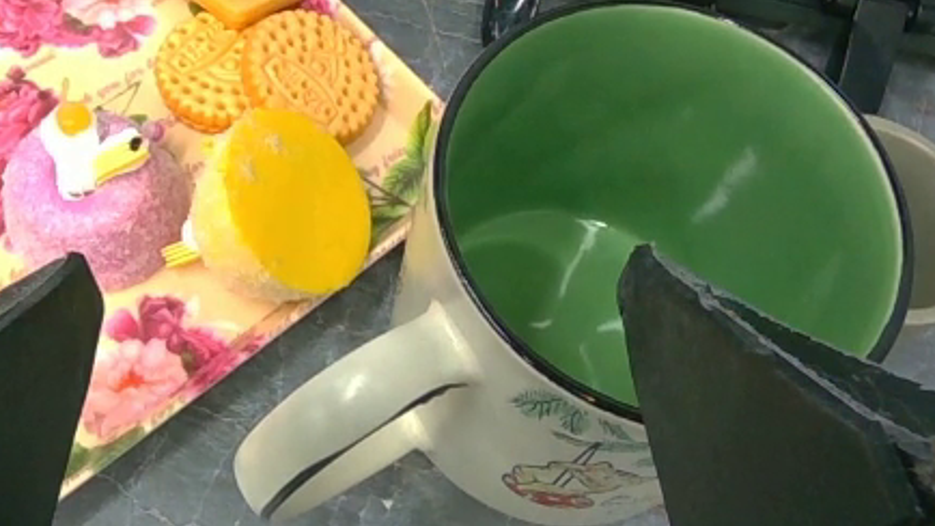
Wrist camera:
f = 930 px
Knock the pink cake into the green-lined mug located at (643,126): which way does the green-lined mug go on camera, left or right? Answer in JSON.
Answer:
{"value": "right"}
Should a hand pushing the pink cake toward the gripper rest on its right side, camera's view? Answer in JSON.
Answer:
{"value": "no"}
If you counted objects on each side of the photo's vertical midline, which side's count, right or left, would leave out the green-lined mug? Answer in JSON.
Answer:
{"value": "left"}
